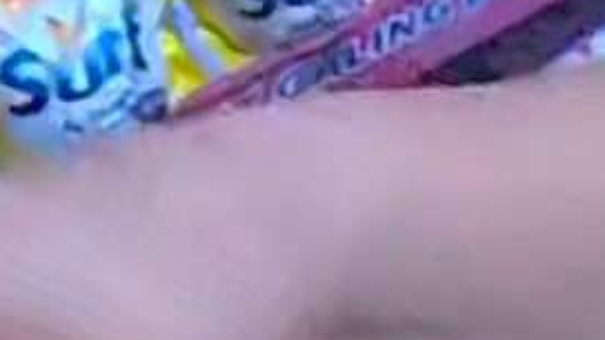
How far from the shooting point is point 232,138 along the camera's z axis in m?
0.222

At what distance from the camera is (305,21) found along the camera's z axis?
0.532 meters

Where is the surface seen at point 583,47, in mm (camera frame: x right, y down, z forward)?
(134, -58, 690)

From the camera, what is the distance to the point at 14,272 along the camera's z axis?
0.172 m

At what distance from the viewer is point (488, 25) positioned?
0.594 meters

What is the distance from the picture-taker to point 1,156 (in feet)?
1.623

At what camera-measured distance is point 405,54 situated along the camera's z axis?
58.0 cm

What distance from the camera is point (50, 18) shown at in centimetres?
48.1

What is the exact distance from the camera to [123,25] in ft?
1.625

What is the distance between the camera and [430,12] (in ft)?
1.883
